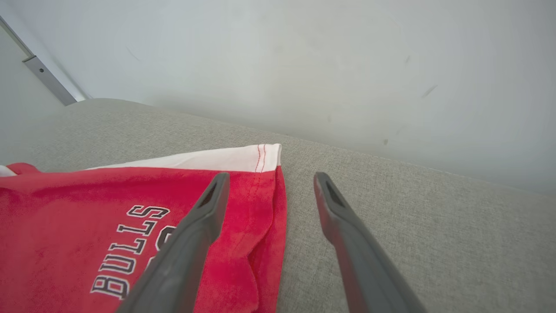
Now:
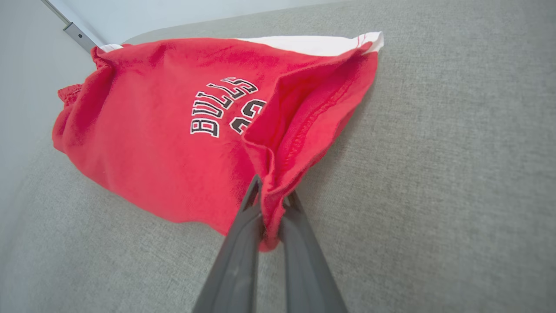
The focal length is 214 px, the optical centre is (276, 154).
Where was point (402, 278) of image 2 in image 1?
out of view
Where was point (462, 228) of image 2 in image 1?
out of view
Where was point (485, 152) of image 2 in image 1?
out of view
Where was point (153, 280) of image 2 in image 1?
out of view
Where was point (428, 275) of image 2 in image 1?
out of view
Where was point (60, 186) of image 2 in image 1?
out of view
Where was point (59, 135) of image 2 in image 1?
out of view
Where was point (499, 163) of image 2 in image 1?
out of view
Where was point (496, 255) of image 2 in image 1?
out of view
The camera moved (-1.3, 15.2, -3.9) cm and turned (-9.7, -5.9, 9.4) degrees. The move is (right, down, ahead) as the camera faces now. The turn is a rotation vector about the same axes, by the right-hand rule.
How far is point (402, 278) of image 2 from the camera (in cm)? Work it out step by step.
Match in image 1: out of view, so can't triangulate
Depth by eye ≈ 8.6 cm
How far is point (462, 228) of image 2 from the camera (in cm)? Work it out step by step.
Match in image 1: out of view, so can't triangulate
Depth by eye ≈ 8.7 cm
